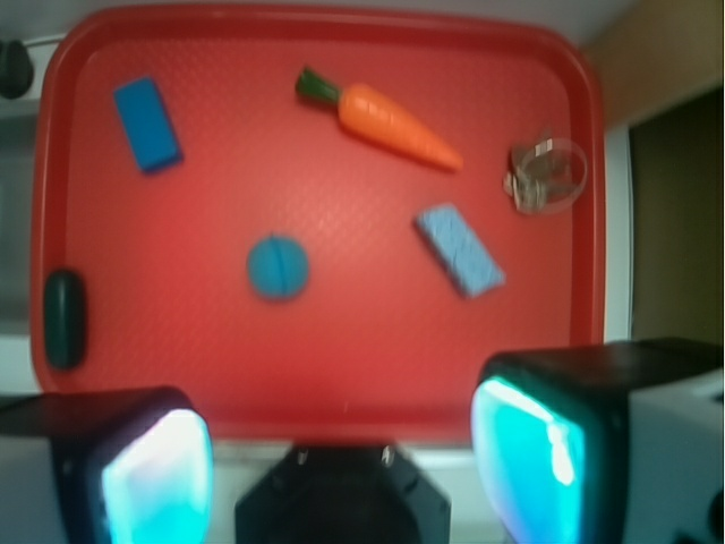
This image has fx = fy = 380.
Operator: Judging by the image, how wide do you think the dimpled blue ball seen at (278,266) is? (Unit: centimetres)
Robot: Roughly 3.8 centimetres.
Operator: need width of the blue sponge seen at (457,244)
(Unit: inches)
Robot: Roughly 1.1 inches.
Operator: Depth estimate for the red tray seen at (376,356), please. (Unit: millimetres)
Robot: Roughly 267 millimetres.
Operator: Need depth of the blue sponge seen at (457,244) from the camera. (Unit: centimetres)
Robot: Roughly 25.1 centimetres.
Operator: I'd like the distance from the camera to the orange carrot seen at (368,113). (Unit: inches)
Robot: Roughly 9.8 inches.
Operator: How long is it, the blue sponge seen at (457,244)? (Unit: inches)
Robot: Roughly 2.7 inches.
